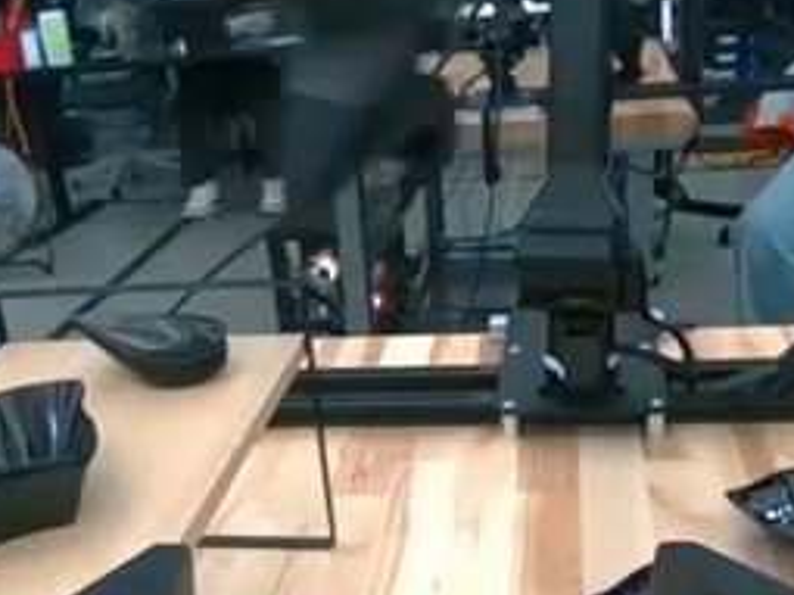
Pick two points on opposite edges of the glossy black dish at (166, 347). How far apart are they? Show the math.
Real size ≈ 6.7 cm
Edges: (104, 350), (225, 350)
Apparent size = 225 − 104 = 121 px
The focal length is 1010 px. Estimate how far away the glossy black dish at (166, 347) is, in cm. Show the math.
Depth = focal length × real size / apparent size = 1010 × 6.7 / 121 = 55.9 cm
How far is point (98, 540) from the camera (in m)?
0.42
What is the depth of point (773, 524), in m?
0.59
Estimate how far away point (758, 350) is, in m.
0.84
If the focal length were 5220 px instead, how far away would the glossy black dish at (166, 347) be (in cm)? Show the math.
Depth = focal length × real size / apparent size = 5220 × 6.7 / 121 = 289.0 cm
